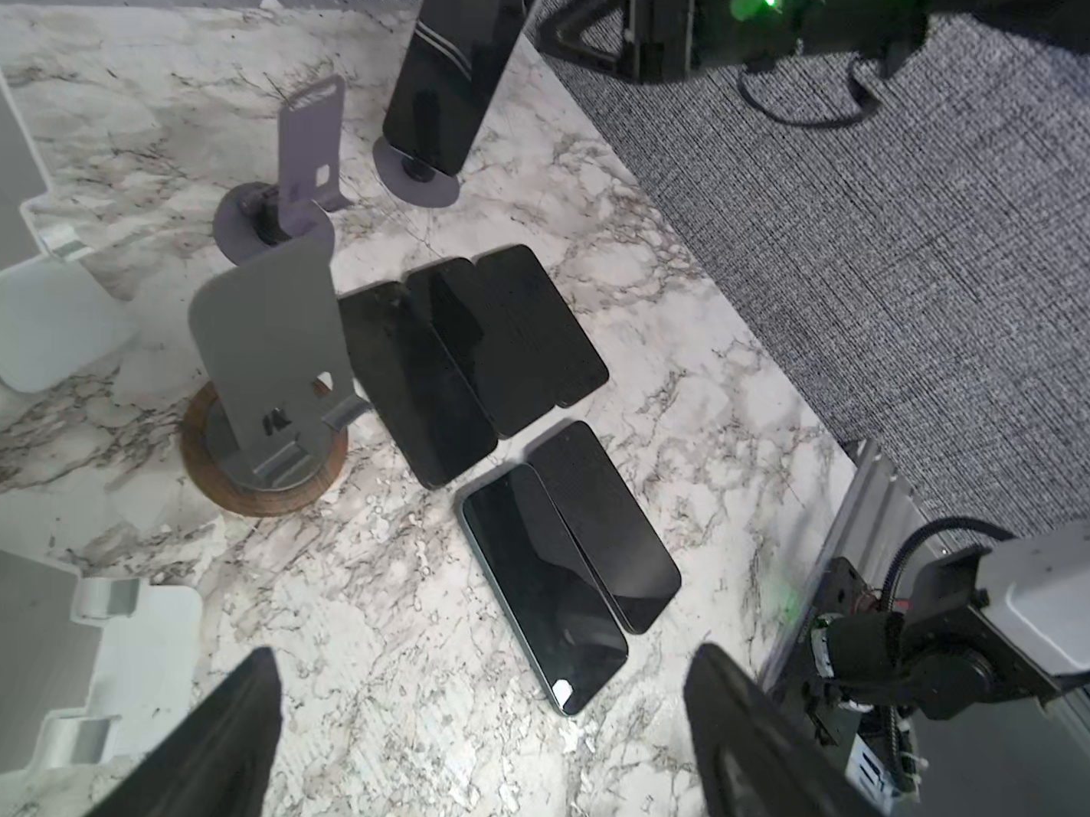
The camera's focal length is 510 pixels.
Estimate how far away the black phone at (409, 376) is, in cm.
35.9
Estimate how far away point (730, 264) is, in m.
0.684
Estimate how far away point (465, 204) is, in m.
0.491
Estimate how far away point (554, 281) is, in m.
0.502
